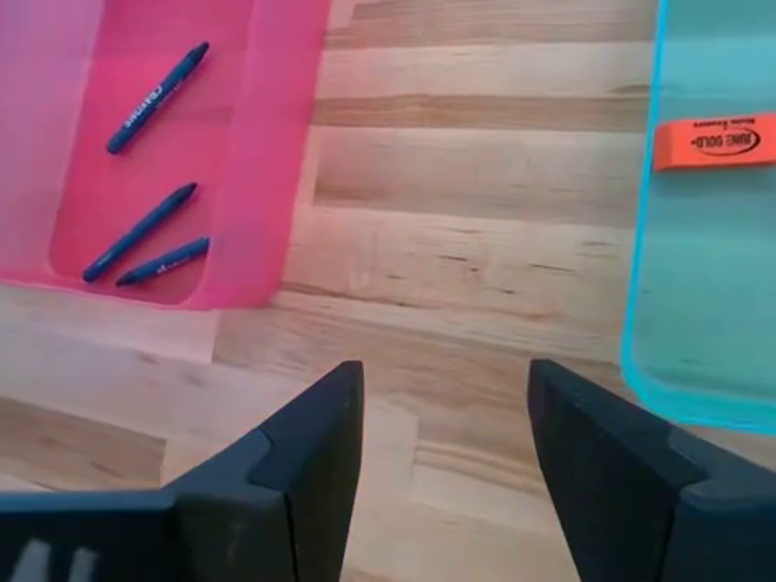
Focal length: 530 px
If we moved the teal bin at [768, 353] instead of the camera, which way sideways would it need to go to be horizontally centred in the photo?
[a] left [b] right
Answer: a
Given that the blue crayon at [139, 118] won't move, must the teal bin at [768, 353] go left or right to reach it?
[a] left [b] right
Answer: a
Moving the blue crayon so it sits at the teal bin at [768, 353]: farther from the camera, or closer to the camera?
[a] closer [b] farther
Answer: a
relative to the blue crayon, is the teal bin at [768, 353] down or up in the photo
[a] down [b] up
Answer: a
